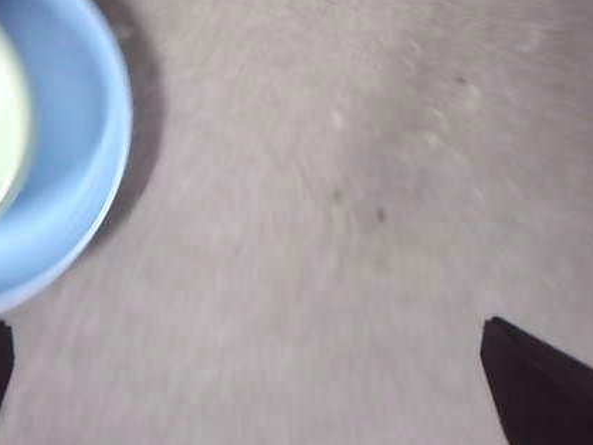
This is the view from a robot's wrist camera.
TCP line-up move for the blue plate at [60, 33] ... 10.1 centimetres left, then 2.4 centimetres up.
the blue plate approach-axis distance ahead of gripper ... 24.8 centimetres.
